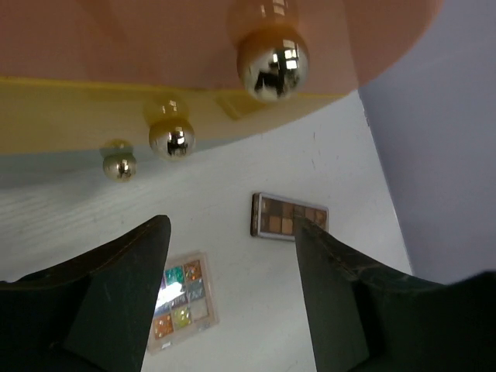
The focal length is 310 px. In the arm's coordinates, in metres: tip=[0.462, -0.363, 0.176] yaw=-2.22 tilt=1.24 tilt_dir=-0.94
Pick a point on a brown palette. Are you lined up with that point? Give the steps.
Brown palette: pixel (289, 217)
Spot straight below the gripper: (127, 241)
Gap right in the image ≈ 0.193 m
Gap up in the image ≈ 0.040 m
Image right, in the arm's axes = (cos(yaw), sin(yaw)) = (cos(-2.22), sin(-2.22)) = (-0.605, -0.797)
Image up, in the arm's axes = (-sin(yaw), cos(yaw)) = (0.797, -0.605)
Move = gap right * image right + gap up * image up = 0.193 * (-0.605, -0.797) + 0.040 * (0.797, -0.605) = (-0.085, -0.178) m
Target = tip + move = (0.462, -0.363) + (-0.085, -0.178) = (0.377, -0.541) m
Length of the move = sqrt((-0.085)^2 + (-0.178)^2) = 0.197 m
Lined up (within 0.02 m)? 0.197 >= 0.02, so no
